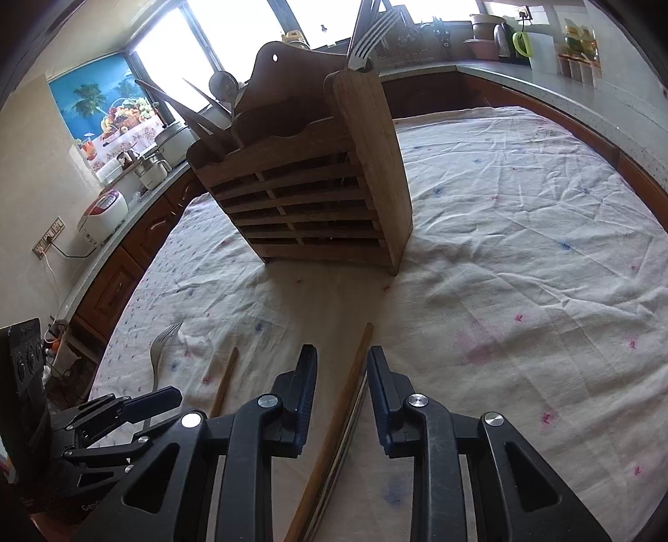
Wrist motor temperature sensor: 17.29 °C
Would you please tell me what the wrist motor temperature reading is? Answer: 17.29 °C
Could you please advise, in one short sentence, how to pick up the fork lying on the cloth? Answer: Grip it gently by the handle and lift slowly so the cloth isn't dragged along.
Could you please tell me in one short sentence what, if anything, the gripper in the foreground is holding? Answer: The gripper's jaws are open and do not appear to be holding anything.
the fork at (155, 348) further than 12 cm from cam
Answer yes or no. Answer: Yes
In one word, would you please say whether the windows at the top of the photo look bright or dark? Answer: Bright
